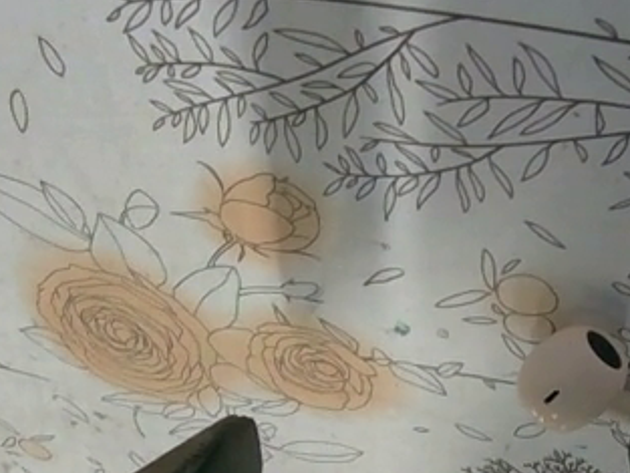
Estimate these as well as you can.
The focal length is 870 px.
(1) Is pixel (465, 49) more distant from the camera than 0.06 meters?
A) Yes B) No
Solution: A) Yes
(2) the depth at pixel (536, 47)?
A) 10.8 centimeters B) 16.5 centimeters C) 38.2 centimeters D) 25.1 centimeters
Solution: A) 10.8 centimeters
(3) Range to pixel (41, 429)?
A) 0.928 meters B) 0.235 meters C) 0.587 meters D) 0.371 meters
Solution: B) 0.235 meters
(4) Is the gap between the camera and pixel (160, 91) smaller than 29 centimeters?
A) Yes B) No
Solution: A) Yes
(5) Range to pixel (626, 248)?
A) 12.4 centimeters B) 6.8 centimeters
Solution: A) 12.4 centimeters
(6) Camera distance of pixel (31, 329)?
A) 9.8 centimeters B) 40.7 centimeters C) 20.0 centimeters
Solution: C) 20.0 centimeters
